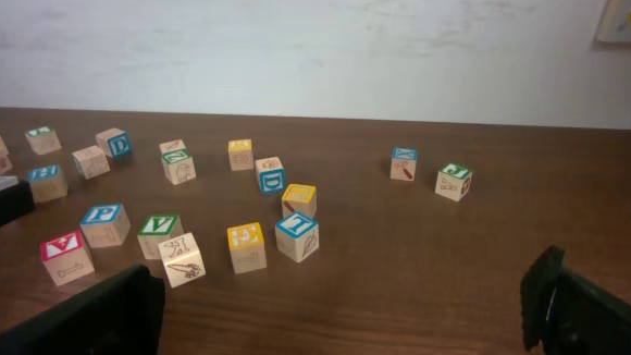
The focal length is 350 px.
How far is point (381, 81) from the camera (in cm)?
60.7
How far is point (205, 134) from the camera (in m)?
0.595
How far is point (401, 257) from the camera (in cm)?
34.1
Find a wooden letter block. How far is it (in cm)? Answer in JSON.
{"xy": [65, 256], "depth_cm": 31.0}
